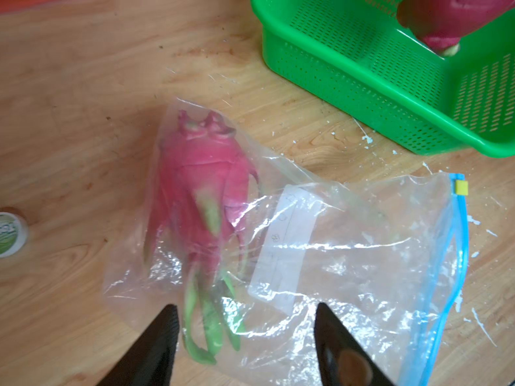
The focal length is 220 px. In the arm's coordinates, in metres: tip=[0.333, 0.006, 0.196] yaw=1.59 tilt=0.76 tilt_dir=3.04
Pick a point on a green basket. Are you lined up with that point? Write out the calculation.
Green basket: at (478, 111)
Spot straight below the gripper: (226, 278)
Offset right in the picture ≈ 0.356 m
Offset up in the picture ≈ 0.212 m
Picture right, in the arm's axes = (cos(yaw), sin(yaw)) = (cos(1.59), sin(1.59)) = (-0.019, 1.000)
Picture up, in the arm's axes = (-sin(yaw), cos(yaw)) = (-1.000, -0.019)
Move = offset right · picture right + offset up · picture up = 0.356 · (-0.019, 1.000) + 0.212 · (-1.000, -0.019) = (-0.219, 0.352) m
Target = tip + move = (0.333, 0.006) + (-0.219, 0.352) = (0.114, 0.358) m
Length of the move = √((-0.219)² + 0.352²) = 0.415 m
Lined up (within 0.02 m)? 0.415 ≥ 0.02, so no
